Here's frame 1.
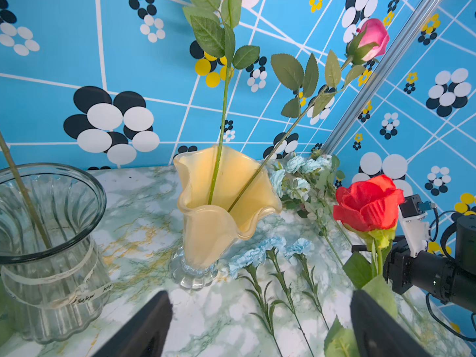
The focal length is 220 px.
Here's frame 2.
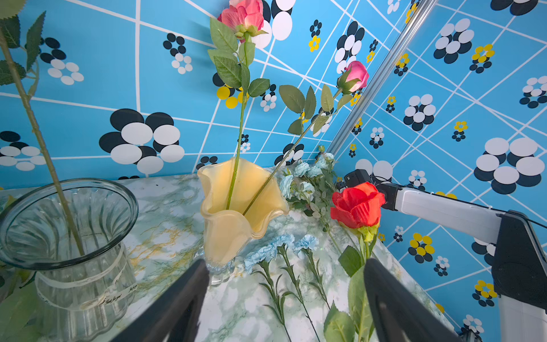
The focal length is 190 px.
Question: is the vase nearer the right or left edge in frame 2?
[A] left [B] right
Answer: [A] left

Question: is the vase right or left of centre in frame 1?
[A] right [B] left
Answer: [B] left

